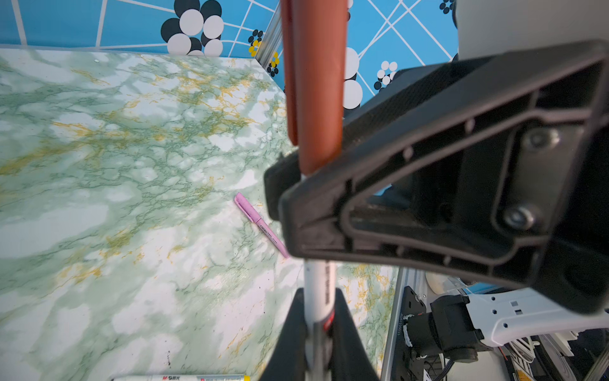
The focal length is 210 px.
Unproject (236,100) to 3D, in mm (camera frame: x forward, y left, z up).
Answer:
(507, 194, 170)

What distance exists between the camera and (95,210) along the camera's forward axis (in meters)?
0.25

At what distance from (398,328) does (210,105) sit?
0.58 meters

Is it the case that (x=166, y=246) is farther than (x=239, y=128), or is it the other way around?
(x=239, y=128)

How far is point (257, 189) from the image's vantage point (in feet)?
1.34

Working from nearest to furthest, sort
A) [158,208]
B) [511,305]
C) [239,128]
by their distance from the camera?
[158,208] → [511,305] → [239,128]

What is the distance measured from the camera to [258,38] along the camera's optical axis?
0.65 metres

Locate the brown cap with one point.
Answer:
(316, 83)

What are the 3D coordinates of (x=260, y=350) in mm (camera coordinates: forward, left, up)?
(274, 74, -210)

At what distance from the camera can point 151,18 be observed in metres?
0.41

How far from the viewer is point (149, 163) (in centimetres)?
31.2

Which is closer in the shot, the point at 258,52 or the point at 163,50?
the point at 163,50

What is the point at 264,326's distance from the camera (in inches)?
11.52

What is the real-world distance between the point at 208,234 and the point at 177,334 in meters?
0.11

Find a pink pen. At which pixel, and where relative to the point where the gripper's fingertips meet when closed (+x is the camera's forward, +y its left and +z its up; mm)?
[260, 224], offset (270, 97, -25)

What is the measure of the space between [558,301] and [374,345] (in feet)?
1.34

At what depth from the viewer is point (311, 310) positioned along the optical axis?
67 millimetres

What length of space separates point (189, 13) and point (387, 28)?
461 mm

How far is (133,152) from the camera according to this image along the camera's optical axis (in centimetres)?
30.7
